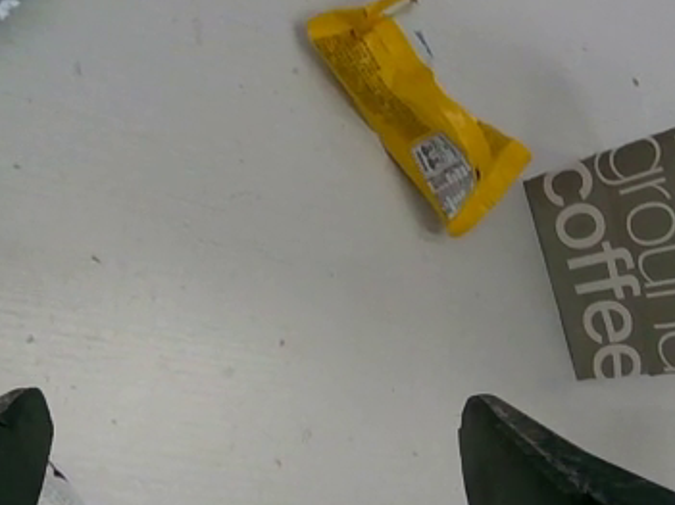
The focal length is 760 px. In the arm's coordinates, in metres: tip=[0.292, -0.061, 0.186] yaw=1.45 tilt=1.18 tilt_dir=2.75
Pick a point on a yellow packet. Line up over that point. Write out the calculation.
Yellow packet: at (460, 162)
Where the gripper would land: (31, 445)
Gap right in the image ≈ 0.191 m
Gap up in the image ≈ 0.146 m
Image right, in the arm's axes = (cos(yaw), sin(yaw)) = (cos(1.45), sin(1.45)) = (0.121, 0.993)
Image up, in the arm's axes = (-sin(yaw), cos(yaw)) = (-0.993, 0.121)
Move = gap right × image right + gap up × image up = 0.191 × (0.121, 0.993) + 0.146 × (-0.993, 0.121) = (-0.122, 0.207) m
Goal = tip + move = (0.292, -0.061) + (-0.122, 0.207) = (0.170, 0.146) m
Distance to move = √((-0.122)² + 0.207²) = 0.240 m
Lined up before moving (within 0.02 m)? 0.240 ≥ 0.02, so no
